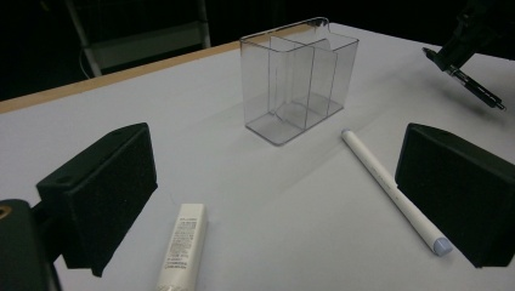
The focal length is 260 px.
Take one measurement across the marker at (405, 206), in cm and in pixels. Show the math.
True size ~ 14.3 cm
Edge pixels: (341, 134), (447, 253)
Apparent size = sqrt((447 - 341)**2 + (253 - 134)**2) = 159 px
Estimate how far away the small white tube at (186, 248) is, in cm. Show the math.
True size ~ 2.0 cm
Edge pixels: (169, 245), (200, 251)
Apparent size = sqrt((200 - 169)**2 + (251 - 245)**2) = 32 px
Depth = focal length * true size / apparent size = 260 * 2.0 / 32 = 16.2 cm
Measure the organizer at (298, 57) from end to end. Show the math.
True size ~ 12.5 cm
Edge pixels: (297, 24), (304, 131)
Apparent size = sqrt((304 - 297)**2 + (131 - 24)**2) = 107 px
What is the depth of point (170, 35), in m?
1.741
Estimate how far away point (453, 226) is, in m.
0.073
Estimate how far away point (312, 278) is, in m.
0.173
